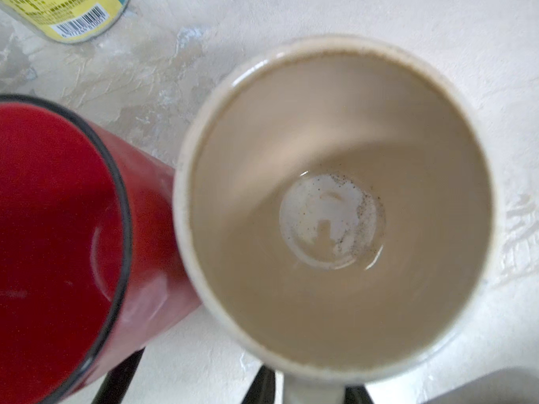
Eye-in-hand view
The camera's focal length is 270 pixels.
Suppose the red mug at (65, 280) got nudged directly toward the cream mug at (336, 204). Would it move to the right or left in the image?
right
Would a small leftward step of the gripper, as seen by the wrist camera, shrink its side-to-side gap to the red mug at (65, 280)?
yes
